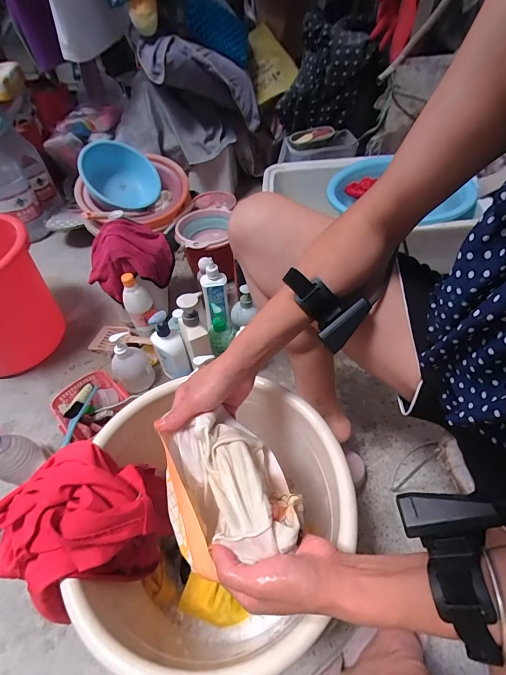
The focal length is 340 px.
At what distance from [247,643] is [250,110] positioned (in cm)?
142.1

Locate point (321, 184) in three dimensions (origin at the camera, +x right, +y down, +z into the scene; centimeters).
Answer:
(21.0, -47.2, 105.7)

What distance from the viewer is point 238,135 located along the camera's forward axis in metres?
1.284

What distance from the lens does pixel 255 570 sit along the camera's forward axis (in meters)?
0.280

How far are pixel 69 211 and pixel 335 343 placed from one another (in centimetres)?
126.3

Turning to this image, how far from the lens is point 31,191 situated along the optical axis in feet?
4.116

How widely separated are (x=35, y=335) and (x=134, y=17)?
1121 millimetres

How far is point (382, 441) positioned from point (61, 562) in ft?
1.981

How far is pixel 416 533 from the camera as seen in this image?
0.895 ft

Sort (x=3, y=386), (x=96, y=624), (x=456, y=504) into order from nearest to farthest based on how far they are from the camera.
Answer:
(x=456, y=504) → (x=96, y=624) → (x=3, y=386)

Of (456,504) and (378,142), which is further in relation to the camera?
(378,142)

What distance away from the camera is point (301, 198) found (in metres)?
1.065

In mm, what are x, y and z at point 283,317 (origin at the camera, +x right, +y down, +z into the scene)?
(34, -22, 380)

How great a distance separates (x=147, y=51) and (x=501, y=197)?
1325 millimetres

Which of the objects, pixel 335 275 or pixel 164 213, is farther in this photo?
pixel 164 213

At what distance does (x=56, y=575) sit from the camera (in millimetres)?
341

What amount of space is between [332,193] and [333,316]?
2.425ft

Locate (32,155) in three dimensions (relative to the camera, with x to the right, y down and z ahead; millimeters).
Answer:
(-848, -698, 1308)

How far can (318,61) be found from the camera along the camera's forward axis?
114.9 centimetres

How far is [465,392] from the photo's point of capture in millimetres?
315

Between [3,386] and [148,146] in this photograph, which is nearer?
[3,386]

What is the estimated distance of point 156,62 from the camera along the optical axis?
3.660 ft

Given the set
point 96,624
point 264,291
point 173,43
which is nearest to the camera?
point 96,624
